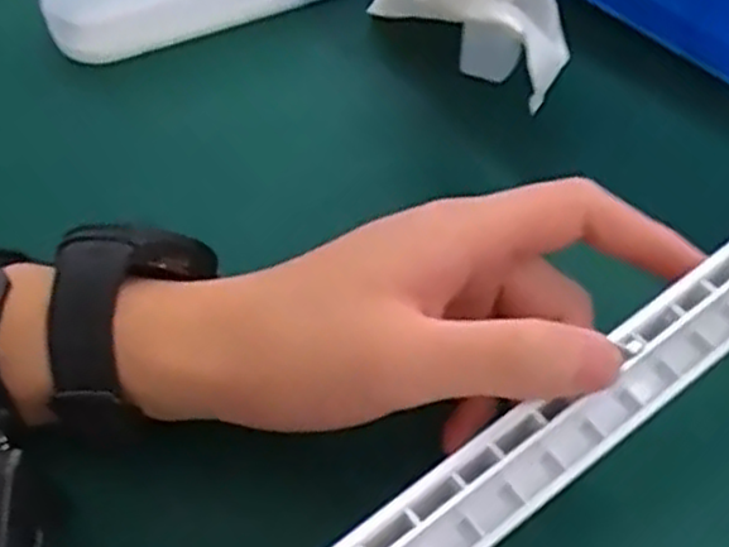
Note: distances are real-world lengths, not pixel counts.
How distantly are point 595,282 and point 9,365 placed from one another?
17.6 centimetres

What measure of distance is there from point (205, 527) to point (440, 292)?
0.345 feet

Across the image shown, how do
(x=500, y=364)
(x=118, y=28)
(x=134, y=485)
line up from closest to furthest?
(x=500, y=364) < (x=134, y=485) < (x=118, y=28)

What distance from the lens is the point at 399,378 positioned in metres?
0.233

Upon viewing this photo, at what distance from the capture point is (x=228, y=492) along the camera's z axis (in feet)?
0.932

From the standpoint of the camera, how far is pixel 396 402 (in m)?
0.240

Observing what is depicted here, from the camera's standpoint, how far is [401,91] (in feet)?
1.410

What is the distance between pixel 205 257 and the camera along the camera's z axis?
0.947ft

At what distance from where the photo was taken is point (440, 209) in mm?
263

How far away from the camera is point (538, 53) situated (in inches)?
11.95

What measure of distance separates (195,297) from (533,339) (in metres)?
0.104

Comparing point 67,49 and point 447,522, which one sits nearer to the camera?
point 447,522

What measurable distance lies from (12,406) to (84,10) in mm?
188

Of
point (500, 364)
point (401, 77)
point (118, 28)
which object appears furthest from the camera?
point (401, 77)

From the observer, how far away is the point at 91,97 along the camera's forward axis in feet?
1.368

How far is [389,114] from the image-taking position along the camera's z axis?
1.431 ft

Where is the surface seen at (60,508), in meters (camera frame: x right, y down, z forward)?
(-0.093, 0.072, 0.280)

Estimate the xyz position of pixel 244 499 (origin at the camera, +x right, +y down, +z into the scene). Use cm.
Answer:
(-3.7, 7.0, 28.4)

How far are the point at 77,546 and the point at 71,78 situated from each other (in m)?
0.217

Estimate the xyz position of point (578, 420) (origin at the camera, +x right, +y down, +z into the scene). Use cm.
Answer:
(6.1, 4.2, 25.8)

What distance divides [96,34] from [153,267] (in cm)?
15.3

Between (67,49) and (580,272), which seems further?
(67,49)

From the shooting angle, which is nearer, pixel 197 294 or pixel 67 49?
pixel 197 294
